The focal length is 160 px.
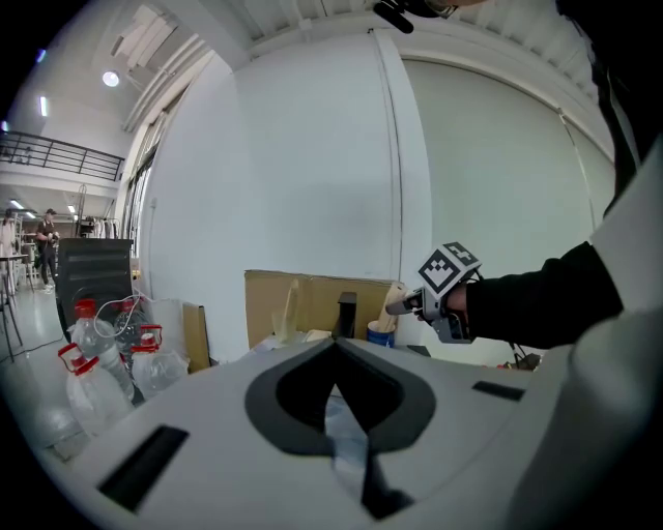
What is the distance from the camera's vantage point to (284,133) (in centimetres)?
55.7

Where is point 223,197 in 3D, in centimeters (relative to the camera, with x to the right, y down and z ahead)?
(-54.6, -33.5, 64.3)

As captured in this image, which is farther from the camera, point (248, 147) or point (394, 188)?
point (248, 147)

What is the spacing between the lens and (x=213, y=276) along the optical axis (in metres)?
0.672

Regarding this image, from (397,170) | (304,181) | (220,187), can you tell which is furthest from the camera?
(220,187)

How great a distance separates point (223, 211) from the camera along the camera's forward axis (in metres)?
0.644

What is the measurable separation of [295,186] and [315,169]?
0.101 m

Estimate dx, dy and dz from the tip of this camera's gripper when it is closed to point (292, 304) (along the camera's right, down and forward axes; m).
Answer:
(-0.122, 0.060, 0.310)

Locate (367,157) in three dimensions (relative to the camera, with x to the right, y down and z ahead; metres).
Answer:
(0.122, -0.388, 0.493)

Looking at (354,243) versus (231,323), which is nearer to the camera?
(354,243)

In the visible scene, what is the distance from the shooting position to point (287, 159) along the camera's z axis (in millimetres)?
559

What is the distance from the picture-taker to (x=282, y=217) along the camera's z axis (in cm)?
57.3

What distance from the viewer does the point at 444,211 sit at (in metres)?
0.599

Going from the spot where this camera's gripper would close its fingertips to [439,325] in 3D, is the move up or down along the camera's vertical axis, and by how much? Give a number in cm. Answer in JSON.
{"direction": "down", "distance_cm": 6.3}

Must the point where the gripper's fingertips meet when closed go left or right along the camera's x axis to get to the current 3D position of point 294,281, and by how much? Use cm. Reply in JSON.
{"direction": "left", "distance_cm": 14.8}

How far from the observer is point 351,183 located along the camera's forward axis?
1.674ft

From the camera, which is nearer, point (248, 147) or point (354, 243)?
point (354, 243)

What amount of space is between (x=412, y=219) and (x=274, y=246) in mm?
507

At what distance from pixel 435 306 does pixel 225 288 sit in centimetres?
81.1

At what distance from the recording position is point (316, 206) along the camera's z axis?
1.776ft

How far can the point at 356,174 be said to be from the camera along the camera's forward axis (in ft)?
1.655

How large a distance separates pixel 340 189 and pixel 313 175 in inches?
4.93

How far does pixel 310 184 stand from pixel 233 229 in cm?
40.3

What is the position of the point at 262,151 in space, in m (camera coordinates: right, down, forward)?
(-0.324, -0.518, 0.584)

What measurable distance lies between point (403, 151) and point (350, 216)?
0.995 feet

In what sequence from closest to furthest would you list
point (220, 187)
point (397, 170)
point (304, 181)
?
1. point (397, 170)
2. point (304, 181)
3. point (220, 187)

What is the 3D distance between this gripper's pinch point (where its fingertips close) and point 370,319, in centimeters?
40.8
